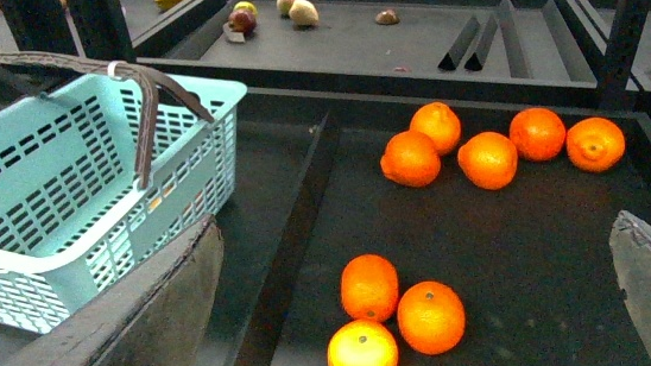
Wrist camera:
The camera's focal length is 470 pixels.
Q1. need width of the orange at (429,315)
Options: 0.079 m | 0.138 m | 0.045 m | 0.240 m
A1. 0.079 m

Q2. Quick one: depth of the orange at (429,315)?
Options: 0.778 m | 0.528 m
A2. 0.528 m

